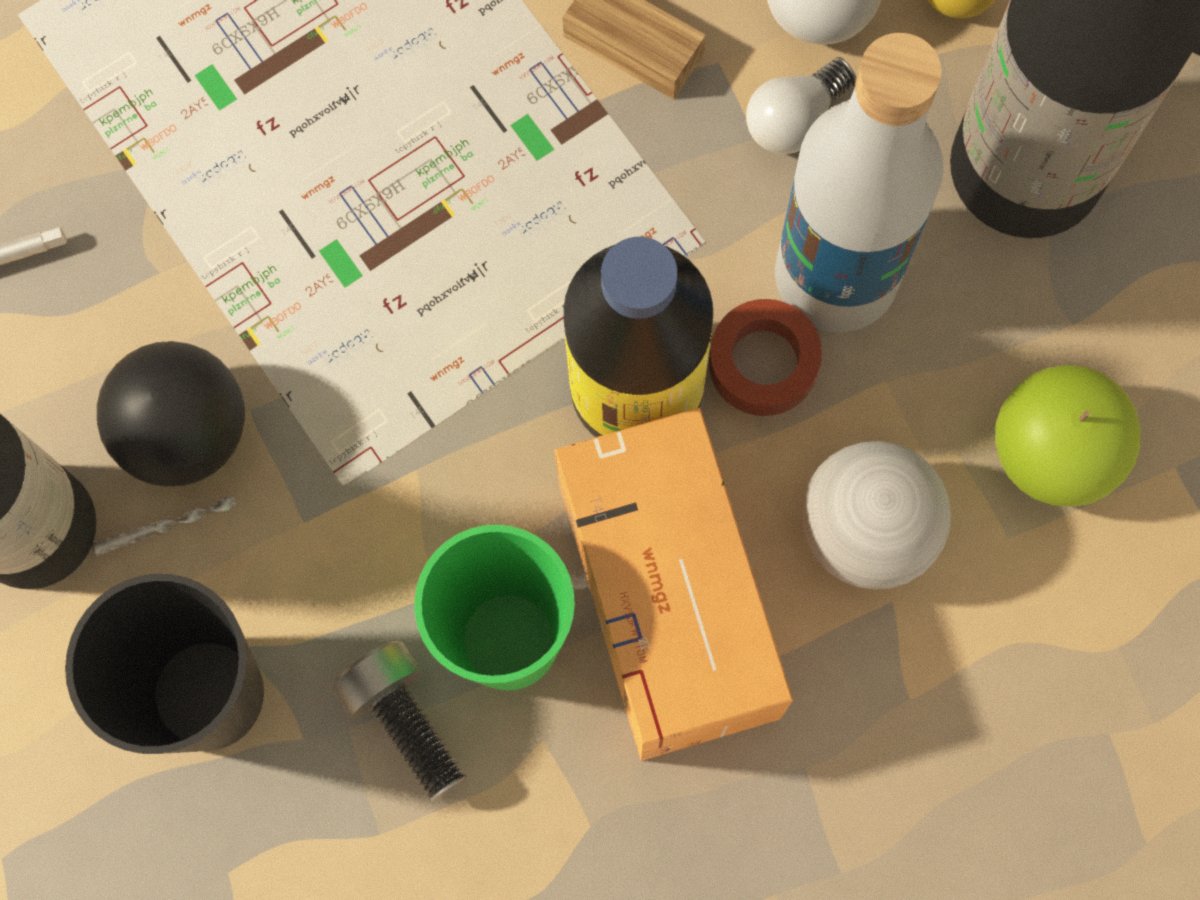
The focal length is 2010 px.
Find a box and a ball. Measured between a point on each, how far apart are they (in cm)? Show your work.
Box: pixel (672, 584), depth ≈ 85.8 cm
Ball: pixel (170, 413), depth ≈ 88.9 cm
Offset in the image plane ≈ 23.2 cm
Depth offset = 88.9 − 85.8 = 3.1 cm
Straight-line distance = √(offset in the image plane² + depth offset²) = √(23.2² + 3.1²) = 23.4 cm
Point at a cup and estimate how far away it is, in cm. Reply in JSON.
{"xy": [163, 668], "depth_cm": 92.3}
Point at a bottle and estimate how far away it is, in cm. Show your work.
Position in the image: (863, 190)
Edges: (799, 154), (930, 208)
Apparent span = √((930 − 799)² + (208 − 154)²) = 142 px
Real span ≈ 5.8 cm
Depth = focal length × real span / apparent span = 2010 × 5.8 / 142 = 82.1 cm
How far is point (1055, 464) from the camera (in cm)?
89.1
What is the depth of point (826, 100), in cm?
96.4
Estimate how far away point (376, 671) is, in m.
0.888
